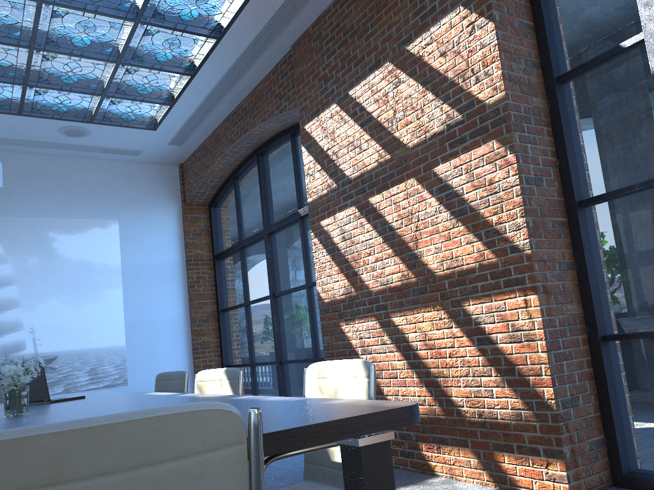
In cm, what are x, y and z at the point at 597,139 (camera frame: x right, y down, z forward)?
(164, -78, 344)

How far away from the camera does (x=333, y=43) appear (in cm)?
503

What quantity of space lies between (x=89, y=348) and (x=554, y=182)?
639 centimetres

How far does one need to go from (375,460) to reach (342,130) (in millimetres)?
3826

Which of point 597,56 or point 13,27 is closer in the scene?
point 597,56

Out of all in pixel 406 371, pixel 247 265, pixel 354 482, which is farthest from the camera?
pixel 247 265

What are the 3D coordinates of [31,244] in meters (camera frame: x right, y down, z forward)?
(-3.91, -0.30, 7.48)

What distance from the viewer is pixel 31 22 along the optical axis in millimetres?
4879

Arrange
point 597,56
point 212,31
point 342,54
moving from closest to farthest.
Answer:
point 597,56, point 342,54, point 212,31

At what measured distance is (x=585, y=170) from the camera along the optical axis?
3.51m

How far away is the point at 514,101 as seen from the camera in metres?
3.46

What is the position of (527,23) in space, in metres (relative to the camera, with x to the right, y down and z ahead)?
(1.30, -1.59, 3.68)

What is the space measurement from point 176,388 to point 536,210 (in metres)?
3.13

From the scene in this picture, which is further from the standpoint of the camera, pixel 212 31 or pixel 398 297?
pixel 212 31

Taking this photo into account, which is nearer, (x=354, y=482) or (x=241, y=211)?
(x=354, y=482)

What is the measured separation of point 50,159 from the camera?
779 centimetres

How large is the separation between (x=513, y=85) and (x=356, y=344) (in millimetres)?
2386

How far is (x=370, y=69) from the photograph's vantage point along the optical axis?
15.0 ft

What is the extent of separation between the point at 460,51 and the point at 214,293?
5.80 metres

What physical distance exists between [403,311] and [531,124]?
1.59 metres

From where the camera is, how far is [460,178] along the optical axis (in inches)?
148

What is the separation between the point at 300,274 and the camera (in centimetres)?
657

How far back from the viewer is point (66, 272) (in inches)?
301
